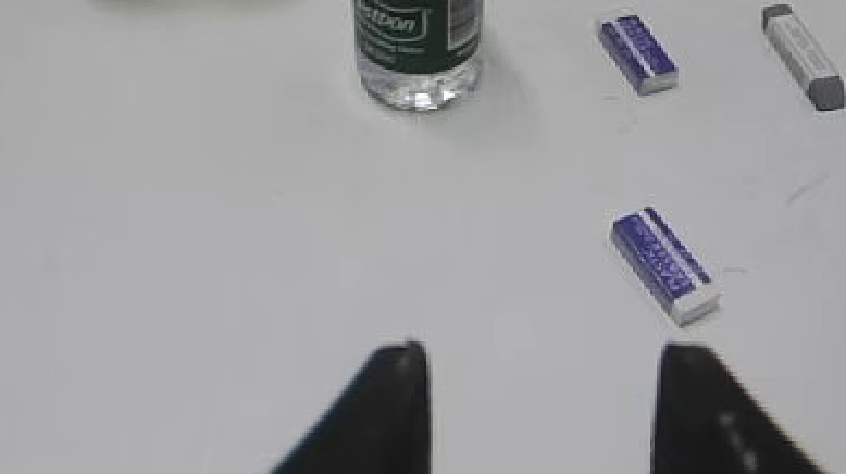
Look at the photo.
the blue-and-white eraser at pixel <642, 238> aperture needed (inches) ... 0.9
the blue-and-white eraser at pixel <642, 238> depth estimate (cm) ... 43.2
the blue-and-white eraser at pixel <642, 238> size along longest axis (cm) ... 5.0
